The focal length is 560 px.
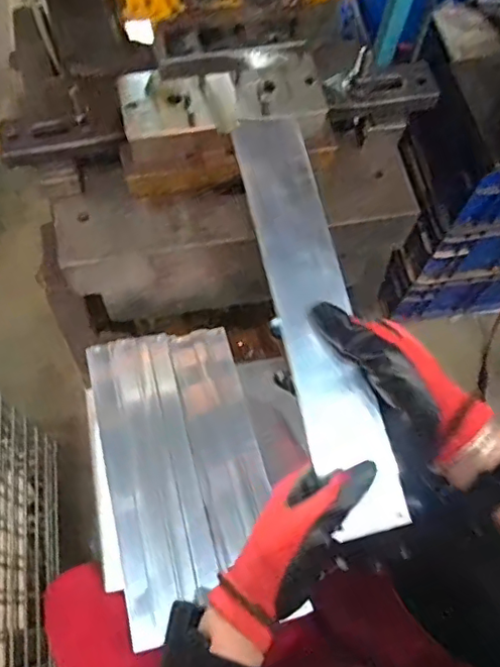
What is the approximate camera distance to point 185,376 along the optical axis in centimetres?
65.8

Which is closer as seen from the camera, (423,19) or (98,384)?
(98,384)

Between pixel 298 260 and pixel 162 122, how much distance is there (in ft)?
0.668

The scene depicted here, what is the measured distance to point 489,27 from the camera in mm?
975

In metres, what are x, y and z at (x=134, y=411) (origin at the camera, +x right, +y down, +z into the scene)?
(-0.128, 0.087, 0.606)

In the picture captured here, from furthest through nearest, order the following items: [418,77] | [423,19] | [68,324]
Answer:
[423,19], [68,324], [418,77]

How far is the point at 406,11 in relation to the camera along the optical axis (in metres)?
0.966

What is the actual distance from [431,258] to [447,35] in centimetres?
35.6

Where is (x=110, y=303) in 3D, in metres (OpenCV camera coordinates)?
(-0.156, -0.031, 0.618)

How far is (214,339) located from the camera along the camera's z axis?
2.189ft

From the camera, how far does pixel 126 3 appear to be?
0.380 meters

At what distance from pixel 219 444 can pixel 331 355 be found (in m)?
0.253

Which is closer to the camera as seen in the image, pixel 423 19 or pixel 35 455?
pixel 35 455

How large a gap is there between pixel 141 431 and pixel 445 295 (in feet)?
2.801

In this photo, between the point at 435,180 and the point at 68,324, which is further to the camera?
the point at 435,180

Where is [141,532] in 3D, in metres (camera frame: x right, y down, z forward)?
(-0.113, 0.207, 0.557)

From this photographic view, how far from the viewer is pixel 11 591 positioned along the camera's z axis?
728mm

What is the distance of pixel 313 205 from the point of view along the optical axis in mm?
464

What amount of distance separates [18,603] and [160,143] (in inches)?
25.11

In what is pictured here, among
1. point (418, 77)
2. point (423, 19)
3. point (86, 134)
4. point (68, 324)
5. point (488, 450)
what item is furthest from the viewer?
point (423, 19)

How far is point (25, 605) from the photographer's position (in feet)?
2.481

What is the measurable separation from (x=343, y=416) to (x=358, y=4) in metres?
1.127

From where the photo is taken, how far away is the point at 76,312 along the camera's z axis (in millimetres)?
721
